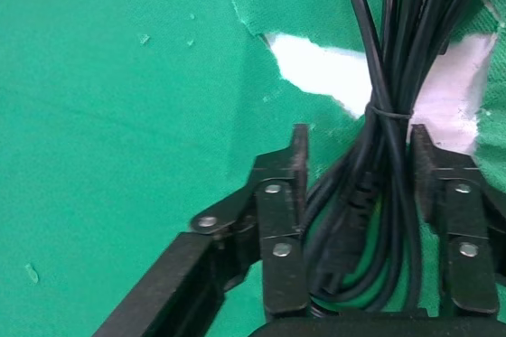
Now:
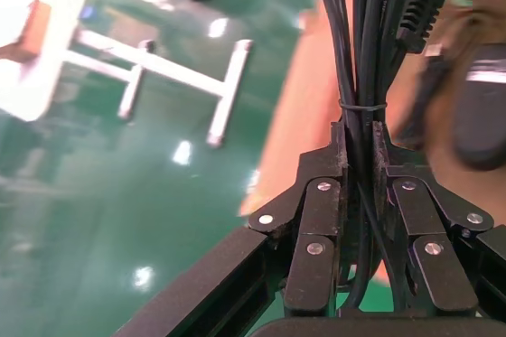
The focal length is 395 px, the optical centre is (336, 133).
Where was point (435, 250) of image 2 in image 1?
on the gripper
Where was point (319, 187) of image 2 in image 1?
on the gripper
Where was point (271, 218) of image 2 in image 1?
on the gripper
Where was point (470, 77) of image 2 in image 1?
out of view
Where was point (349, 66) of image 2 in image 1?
moved
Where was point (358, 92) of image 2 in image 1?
moved
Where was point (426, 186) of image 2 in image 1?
on the gripper
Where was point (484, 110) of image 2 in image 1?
out of view
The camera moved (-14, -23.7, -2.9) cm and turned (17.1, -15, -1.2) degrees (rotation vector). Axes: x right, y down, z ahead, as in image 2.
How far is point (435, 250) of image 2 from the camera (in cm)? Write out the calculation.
In image 1: it moves with the camera, so can't triangulate
Estimated depth: about 9.5 cm
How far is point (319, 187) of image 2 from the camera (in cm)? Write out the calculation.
In image 1: it moves with the camera, so can't triangulate
Estimated depth: about 12.0 cm
